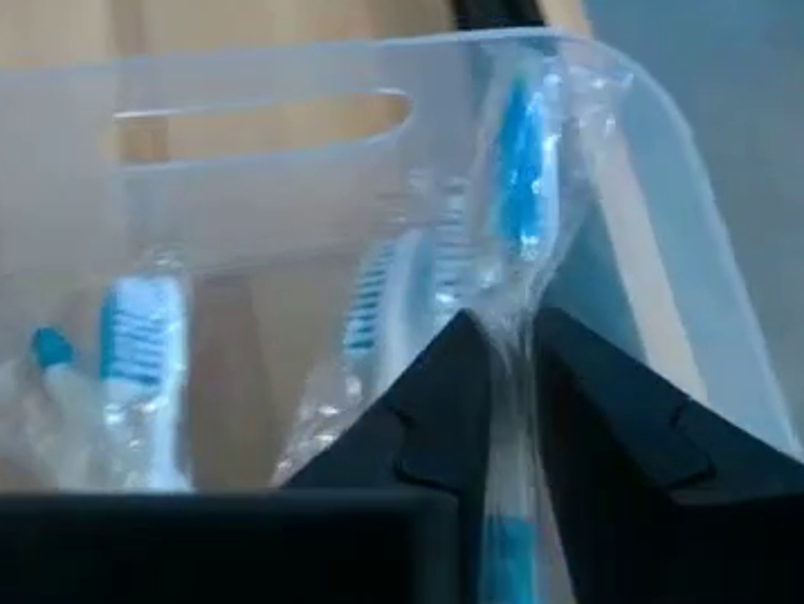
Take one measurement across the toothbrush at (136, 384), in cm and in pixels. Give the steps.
Real size: about 1.5 cm
Endpoints: (102, 385), (183, 383)
Size in the image = sqrt((183 - 102)^2 + (385 - 383)^2) = 81 px
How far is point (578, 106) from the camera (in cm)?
12.8
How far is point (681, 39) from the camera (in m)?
1.361
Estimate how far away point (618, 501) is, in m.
0.067
